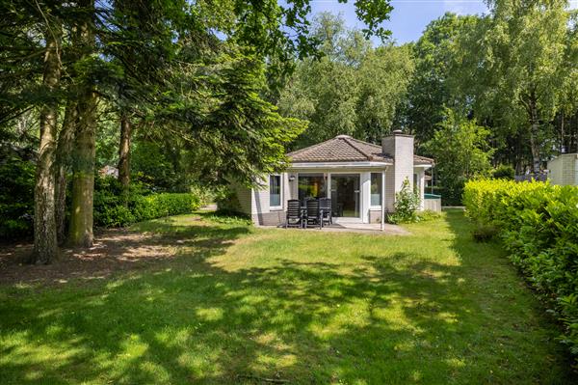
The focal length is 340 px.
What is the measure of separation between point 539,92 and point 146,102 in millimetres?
27379

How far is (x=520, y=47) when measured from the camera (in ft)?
76.2

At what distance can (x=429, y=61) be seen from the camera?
41531mm

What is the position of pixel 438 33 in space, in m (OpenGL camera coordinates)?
(20.48, 21.73, -46.50)

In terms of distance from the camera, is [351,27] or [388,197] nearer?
[388,197]

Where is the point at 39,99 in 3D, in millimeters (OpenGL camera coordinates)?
(-4639, 1716, -6312)

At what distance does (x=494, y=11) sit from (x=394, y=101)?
951cm

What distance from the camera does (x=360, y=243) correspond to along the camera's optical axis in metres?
11.1

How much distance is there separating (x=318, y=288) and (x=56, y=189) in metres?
8.45

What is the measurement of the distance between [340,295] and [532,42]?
83.4 feet

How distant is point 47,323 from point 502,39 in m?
29.5

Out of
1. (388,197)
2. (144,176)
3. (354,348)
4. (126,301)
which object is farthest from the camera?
(144,176)

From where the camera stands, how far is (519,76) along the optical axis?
23.3 meters

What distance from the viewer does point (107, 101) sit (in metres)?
8.61

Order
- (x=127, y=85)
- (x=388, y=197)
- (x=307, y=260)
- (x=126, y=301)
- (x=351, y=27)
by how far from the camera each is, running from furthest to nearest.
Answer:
(x=351, y=27)
(x=388, y=197)
(x=307, y=260)
(x=127, y=85)
(x=126, y=301)

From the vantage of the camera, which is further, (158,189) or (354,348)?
(158,189)

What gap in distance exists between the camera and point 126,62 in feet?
29.0

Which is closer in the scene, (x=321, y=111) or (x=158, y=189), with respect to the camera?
(x=158, y=189)

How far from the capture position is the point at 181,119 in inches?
314

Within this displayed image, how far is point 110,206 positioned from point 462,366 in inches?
538

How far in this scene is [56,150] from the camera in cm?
818

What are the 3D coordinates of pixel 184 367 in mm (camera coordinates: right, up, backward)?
(-1194, -1992, -3887)

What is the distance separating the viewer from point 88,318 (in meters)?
5.09
